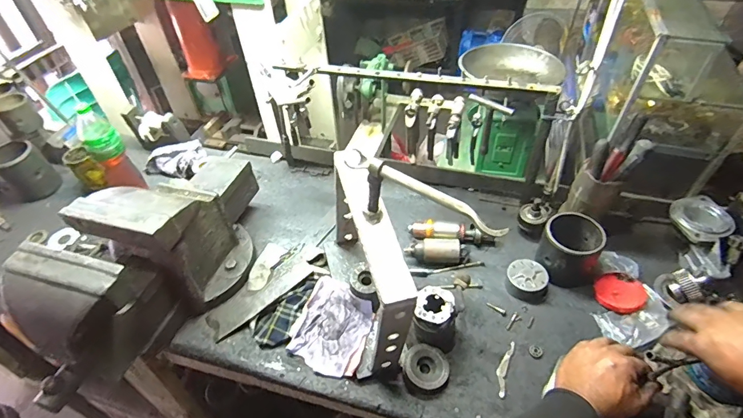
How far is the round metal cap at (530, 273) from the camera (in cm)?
84.3
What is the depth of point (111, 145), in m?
0.995
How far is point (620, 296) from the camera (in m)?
0.807
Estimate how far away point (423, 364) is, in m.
0.725
